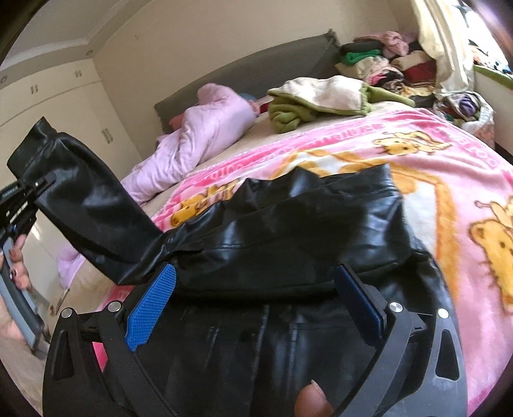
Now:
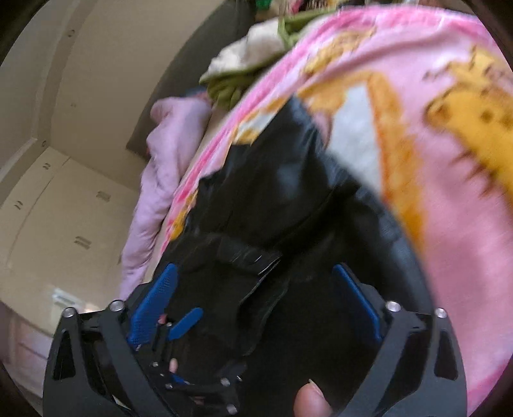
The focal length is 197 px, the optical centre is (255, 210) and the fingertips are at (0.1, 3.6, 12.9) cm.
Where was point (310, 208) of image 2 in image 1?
[389, 259]
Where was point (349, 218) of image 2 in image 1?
[417, 277]
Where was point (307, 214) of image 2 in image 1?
[385, 262]
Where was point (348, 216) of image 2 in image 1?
[417, 275]
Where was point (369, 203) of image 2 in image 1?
[436, 270]
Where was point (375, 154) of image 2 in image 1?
[433, 239]
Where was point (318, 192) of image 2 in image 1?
[400, 249]
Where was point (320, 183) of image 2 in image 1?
[403, 243]
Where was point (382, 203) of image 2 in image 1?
[441, 273]
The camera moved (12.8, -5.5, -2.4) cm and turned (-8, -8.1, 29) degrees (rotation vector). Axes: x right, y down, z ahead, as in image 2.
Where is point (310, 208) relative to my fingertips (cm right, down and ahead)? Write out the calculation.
Match in image 1: (389, 259)
Lens distortion: too large to triangulate
Depth ≈ 17.9 cm
Right of the camera = (x - centre x) * depth / focal length = (310 - 255) * 17.9 / 197 = 5.0 cm
Down from the camera = (y - centre y) * depth / focal length = (208 - 210) * 17.9 / 197 = -0.2 cm
From the fingertips = (right, down, depth) - fingertips = (5.0, -0.2, 17.9) - (0.1, 3.6, 12.9) = (4.9, -3.8, 5.0) cm
Would closing now pinch that exact spot? no
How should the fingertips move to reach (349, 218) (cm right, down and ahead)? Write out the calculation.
Match in image 1: (417, 277)
Lens distortion: too large to triangulate
Depth ≈ 15.1 cm
Right of the camera ≈ 7.9 cm
Down from the camera ≈ 0.7 cm
From the fingertips = (right, down, depth) - fingertips = (7.9, 0.7, 15.1) - (0.1, 3.6, 12.9) = (7.8, -2.9, 2.2) cm
Would closing now pinch that exact spot? no
